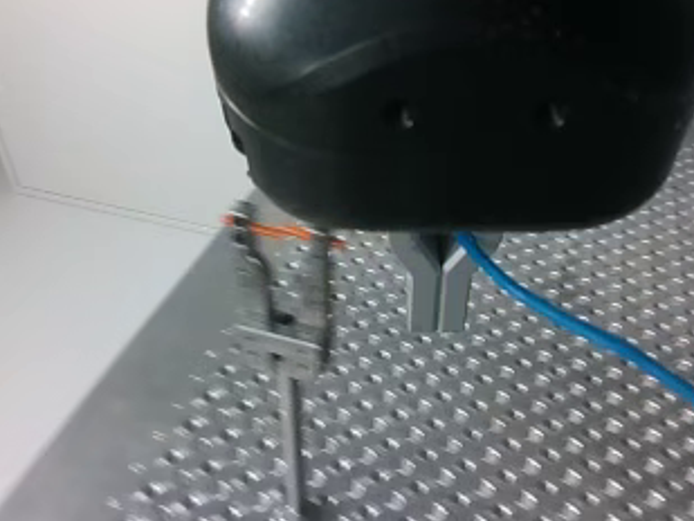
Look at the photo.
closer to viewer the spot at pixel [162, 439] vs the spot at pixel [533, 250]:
spot at pixel [162, 439]
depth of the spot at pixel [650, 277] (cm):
46
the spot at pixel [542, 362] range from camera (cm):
40
